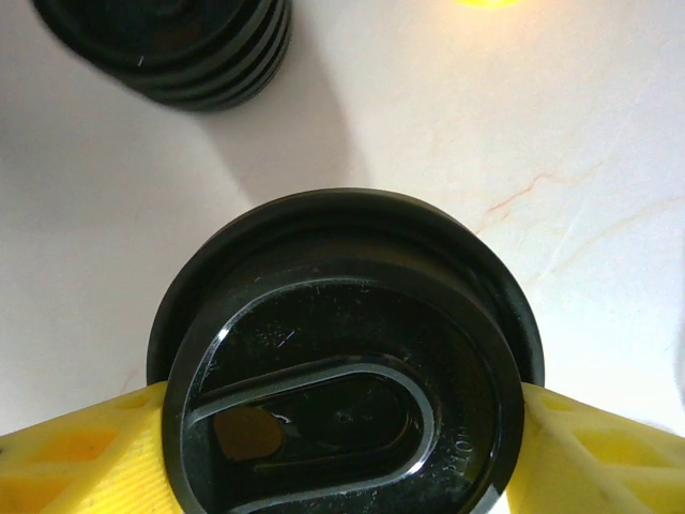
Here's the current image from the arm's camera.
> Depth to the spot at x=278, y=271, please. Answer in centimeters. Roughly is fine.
About 8 centimeters
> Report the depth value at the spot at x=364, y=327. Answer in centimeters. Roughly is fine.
About 8 centimeters
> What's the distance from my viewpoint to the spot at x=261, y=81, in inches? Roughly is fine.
About 7 inches
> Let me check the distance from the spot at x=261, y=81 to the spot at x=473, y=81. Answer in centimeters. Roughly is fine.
About 10 centimeters
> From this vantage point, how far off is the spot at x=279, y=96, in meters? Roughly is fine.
About 0.21 meters
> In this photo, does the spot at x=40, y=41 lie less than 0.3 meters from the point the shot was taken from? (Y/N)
Y
